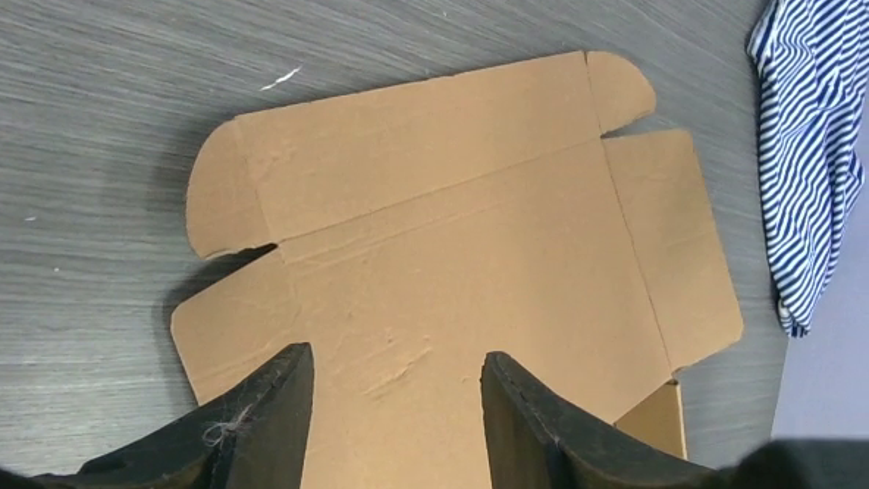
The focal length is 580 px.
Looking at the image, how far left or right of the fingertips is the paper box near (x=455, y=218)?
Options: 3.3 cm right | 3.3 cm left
3.3 cm right

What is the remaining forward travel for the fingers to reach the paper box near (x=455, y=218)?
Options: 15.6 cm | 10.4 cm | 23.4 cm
15.6 cm

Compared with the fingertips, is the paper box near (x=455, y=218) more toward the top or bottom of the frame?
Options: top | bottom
top

